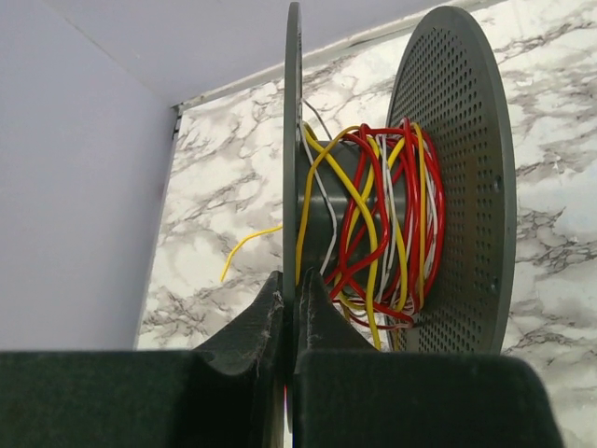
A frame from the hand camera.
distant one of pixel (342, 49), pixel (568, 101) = pixel (342, 49)
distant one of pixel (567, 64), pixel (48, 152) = pixel (48, 152)
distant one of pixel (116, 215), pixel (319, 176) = pixel (116, 215)
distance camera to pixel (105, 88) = 62.2 centimetres
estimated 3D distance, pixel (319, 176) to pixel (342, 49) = 46.8 centimetres
